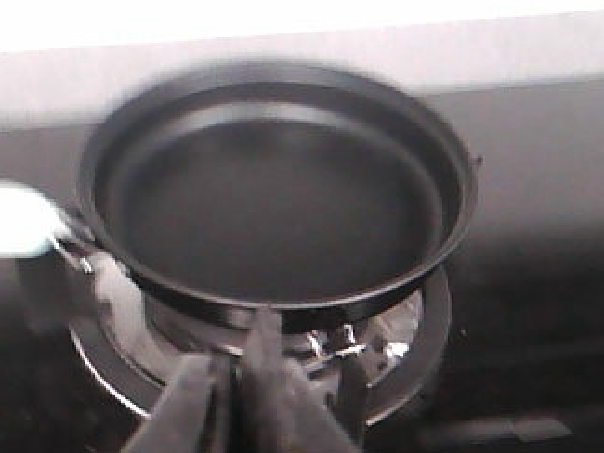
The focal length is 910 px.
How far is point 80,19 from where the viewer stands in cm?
61.7

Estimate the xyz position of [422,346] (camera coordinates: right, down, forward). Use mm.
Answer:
(54, 53, 412)

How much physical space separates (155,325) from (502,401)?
0.156 metres

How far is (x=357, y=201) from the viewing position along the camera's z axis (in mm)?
409

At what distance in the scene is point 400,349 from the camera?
0.411 metres

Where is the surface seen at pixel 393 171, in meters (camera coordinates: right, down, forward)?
(0.041, -0.025, 0.417)

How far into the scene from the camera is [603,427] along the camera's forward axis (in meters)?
0.395

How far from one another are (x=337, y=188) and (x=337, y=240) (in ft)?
0.116

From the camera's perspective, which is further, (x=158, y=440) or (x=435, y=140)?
(x=435, y=140)

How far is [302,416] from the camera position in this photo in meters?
0.099

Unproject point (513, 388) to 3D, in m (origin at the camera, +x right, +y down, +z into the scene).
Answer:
(0.093, 0.071, 0.409)

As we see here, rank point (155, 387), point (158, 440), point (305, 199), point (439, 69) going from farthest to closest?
point (439, 69)
point (305, 199)
point (155, 387)
point (158, 440)

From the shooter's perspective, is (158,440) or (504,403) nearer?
(158,440)

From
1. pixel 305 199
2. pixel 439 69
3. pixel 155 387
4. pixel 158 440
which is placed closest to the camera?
pixel 158 440

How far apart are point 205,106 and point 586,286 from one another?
0.207 meters

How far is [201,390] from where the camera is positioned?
109mm

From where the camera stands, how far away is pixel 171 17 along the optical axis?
24.86 inches

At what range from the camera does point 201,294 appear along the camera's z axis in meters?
0.320

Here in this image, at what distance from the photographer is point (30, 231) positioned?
0.321 metres

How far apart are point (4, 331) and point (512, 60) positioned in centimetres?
40.2

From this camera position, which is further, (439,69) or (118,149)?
(439,69)

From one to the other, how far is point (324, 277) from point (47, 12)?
341 millimetres

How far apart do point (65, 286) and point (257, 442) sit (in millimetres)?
300
